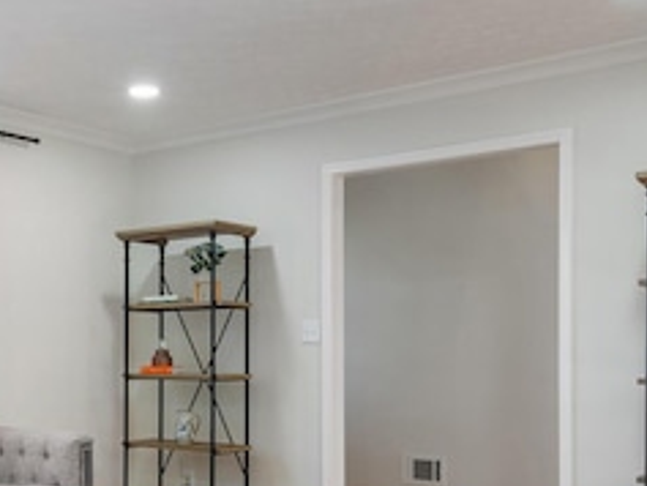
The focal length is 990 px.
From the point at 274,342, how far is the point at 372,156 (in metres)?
1.24

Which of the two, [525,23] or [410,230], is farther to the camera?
[410,230]

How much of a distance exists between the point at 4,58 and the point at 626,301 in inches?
126

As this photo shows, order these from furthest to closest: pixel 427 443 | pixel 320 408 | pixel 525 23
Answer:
pixel 427 443, pixel 320 408, pixel 525 23

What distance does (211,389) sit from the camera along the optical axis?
19.6ft

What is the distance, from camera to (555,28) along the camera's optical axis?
475 cm

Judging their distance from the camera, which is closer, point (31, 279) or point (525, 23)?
point (525, 23)

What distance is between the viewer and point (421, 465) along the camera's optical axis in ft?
22.7

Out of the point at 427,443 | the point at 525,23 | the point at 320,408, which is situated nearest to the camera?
the point at 525,23

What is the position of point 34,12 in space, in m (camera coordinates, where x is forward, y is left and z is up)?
(4.17, 1.22, 0.97)

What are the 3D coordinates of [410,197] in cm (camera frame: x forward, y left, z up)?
(716, -58, 29)

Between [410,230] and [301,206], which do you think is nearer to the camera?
[301,206]

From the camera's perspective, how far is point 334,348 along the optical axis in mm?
5869

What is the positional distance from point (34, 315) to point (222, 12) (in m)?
2.48

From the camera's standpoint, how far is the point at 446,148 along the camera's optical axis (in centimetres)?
554

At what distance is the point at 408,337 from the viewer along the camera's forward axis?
7.08 meters

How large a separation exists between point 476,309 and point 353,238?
42.3 inches

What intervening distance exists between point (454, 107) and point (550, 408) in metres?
2.14

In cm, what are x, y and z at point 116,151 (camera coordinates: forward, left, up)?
(661, 140, 61)

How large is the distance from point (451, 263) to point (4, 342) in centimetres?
307

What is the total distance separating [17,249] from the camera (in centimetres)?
580

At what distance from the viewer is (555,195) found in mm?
6727

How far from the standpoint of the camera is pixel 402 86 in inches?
220
